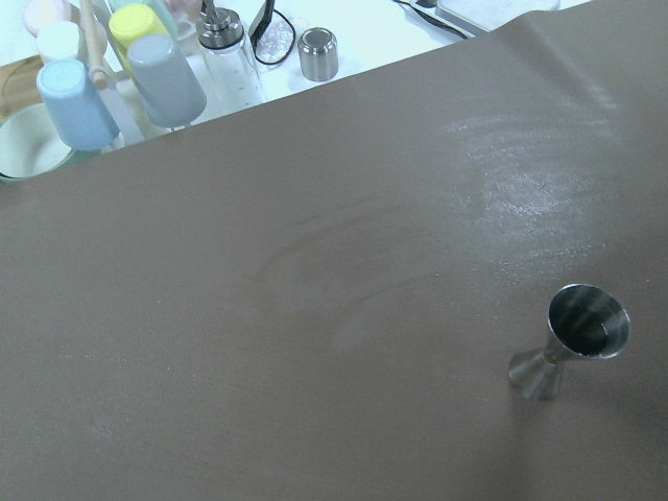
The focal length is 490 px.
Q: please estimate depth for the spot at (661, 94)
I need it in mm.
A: About 532 millimetres
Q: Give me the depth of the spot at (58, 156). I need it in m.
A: About 0.664 metres
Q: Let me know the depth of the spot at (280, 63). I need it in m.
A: About 0.752 metres
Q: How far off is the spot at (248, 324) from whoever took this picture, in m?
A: About 0.430 metres
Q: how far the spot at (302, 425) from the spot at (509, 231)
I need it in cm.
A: About 25.8 centimetres
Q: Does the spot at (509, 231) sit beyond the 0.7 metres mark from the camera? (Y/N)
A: N
